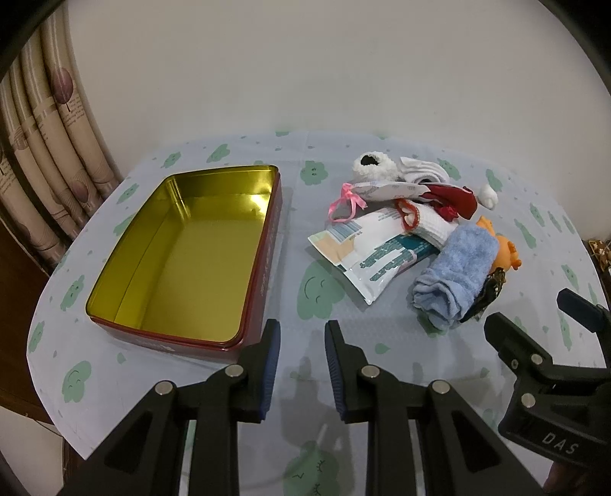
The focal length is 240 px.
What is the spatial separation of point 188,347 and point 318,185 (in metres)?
0.285

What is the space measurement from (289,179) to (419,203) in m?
0.201

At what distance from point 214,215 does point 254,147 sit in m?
0.209

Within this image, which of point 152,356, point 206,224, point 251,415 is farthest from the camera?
point 206,224

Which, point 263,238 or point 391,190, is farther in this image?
point 391,190

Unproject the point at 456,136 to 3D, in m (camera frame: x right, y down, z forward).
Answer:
(0.346, -0.283, 0.385)

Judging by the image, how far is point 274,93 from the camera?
1.304 ft

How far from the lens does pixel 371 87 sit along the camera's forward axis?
0.357m

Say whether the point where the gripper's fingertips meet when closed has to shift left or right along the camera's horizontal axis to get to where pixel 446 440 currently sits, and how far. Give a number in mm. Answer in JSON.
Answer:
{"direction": "right", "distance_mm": 40}

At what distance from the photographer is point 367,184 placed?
24.6cm

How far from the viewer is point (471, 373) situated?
0.166m

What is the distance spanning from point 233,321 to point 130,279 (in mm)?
148

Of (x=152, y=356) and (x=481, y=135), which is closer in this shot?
(x=152, y=356)

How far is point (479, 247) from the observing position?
0.185 m

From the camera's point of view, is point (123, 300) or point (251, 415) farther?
point (123, 300)

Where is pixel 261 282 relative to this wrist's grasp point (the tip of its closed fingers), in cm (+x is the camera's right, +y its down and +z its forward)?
(-3.5, -1.8, 7.5)

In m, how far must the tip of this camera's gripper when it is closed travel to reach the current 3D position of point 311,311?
0.090

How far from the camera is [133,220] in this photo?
0.237m

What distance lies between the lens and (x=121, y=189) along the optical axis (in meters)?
0.399

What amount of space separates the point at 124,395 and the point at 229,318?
5.58 inches

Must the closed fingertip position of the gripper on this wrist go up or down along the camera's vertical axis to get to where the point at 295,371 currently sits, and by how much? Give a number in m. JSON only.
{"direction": "down", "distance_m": 0.057}

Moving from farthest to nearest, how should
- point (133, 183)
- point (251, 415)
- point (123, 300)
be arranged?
point (133, 183) → point (123, 300) → point (251, 415)

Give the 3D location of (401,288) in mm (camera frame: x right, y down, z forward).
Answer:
(104, 26, 228)

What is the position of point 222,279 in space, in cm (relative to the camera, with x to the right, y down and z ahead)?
(-8.6, 1.8, 24.7)

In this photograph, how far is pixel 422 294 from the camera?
0.653 ft

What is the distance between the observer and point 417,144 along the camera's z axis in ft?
1.402

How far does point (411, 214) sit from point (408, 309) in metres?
0.108
